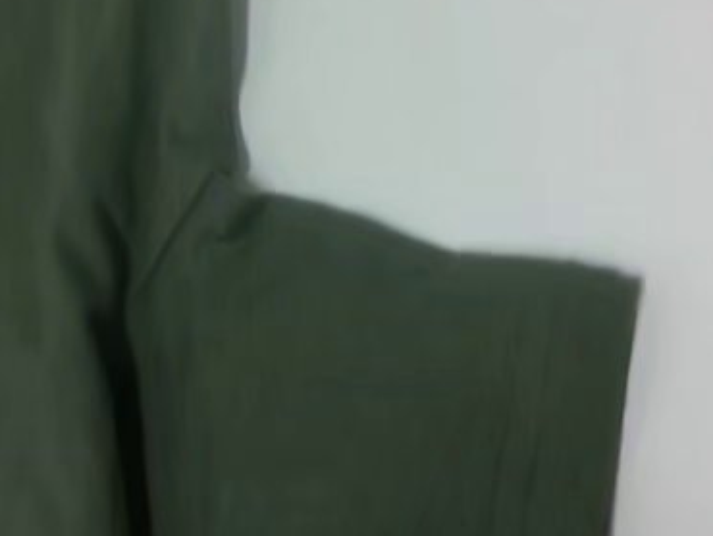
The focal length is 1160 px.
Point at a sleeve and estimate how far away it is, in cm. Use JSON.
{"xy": [382, 413], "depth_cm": 23.1}
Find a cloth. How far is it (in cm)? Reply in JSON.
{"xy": [6, 419], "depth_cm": 26.6}
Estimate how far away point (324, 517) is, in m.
0.231
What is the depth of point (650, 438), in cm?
21.3
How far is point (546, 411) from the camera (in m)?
0.217
